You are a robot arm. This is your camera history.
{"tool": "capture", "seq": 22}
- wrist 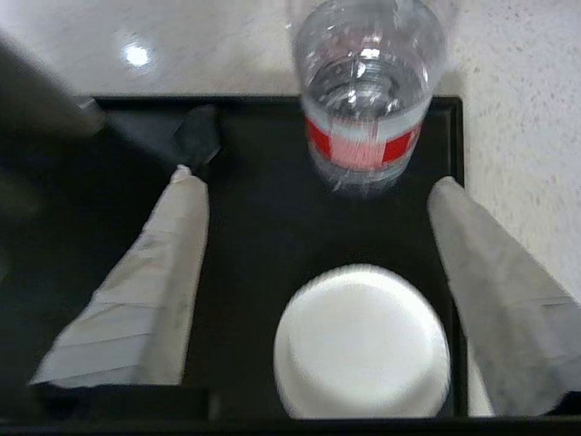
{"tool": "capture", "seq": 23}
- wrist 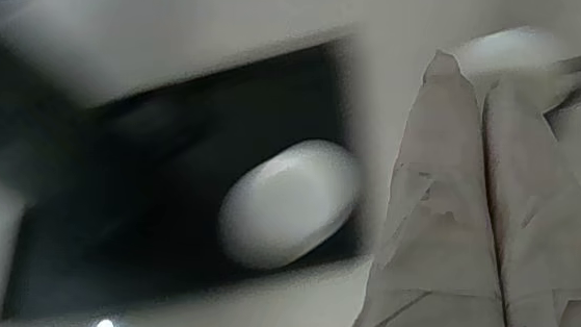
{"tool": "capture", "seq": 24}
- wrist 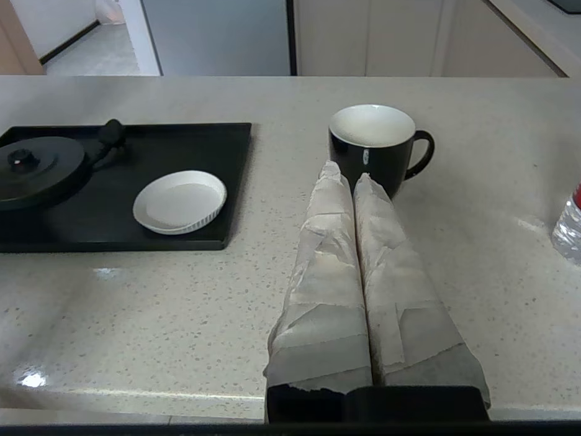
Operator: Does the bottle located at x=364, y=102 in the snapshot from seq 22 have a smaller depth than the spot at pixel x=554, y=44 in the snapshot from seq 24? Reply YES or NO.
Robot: YES.
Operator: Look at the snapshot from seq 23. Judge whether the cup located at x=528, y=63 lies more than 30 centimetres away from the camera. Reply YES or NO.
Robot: YES.
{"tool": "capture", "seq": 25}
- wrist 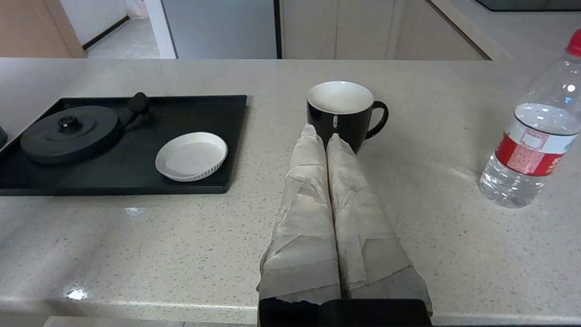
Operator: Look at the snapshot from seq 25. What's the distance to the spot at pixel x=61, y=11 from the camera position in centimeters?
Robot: 223.5 centimetres.
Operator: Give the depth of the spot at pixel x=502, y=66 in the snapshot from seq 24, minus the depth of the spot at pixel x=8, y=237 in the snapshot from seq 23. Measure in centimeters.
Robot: 36.1 centimetres.
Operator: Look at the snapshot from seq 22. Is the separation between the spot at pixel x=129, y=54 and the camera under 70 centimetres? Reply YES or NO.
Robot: YES.
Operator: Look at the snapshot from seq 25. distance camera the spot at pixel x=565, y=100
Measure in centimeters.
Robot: 30.3 centimetres.
